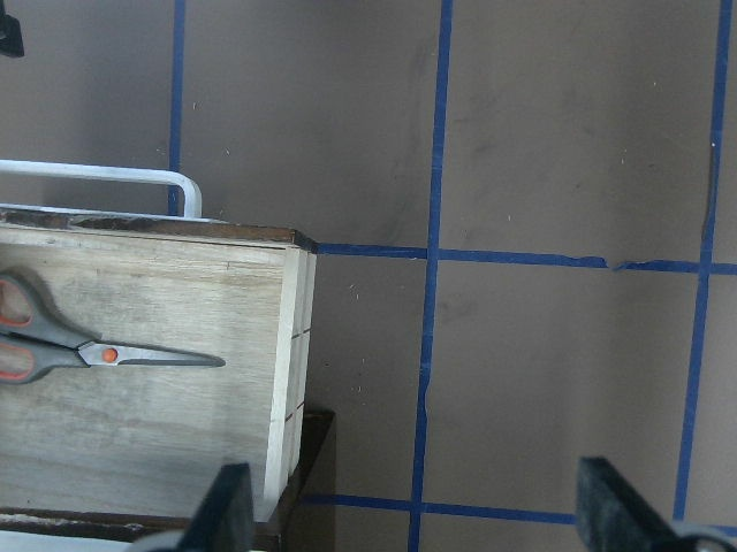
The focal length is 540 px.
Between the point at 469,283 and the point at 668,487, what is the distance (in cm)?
25.9

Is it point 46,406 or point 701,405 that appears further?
point 701,405

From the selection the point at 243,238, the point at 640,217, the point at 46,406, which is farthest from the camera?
the point at 640,217

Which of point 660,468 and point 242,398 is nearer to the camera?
point 242,398

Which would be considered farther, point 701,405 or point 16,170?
point 701,405

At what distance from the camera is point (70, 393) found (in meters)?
0.388

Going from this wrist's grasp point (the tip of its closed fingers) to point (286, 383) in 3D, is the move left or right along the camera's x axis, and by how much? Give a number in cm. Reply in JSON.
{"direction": "left", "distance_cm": 6.4}

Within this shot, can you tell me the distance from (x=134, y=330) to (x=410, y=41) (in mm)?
332

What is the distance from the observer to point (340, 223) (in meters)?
0.488

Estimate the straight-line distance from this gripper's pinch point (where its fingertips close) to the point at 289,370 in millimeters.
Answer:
181

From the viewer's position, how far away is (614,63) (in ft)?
1.506

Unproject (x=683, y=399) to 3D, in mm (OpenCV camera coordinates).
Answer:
(280, 109, 476)

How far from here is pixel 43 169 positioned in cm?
35.5

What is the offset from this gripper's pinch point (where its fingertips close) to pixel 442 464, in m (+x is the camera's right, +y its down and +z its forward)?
(0.056, 0.116, 0.337)

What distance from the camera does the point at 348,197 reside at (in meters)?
0.486

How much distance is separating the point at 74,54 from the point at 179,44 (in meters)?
0.102

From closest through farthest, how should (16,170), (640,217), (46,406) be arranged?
(16,170) < (46,406) < (640,217)

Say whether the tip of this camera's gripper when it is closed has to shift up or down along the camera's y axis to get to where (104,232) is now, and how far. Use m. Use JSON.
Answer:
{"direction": "up", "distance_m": 0.086}

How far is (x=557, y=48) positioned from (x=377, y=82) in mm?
159

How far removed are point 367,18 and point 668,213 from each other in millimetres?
314

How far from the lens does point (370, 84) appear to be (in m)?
0.476

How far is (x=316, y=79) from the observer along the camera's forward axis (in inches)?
18.89

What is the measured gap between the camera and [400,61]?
0.473 metres

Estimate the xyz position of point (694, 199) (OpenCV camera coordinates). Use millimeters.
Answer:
(282, -68, 462)

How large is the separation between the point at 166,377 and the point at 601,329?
36.6cm

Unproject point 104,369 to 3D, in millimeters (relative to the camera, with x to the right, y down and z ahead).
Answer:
(-193, 67, 387)

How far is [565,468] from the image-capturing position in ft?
1.604
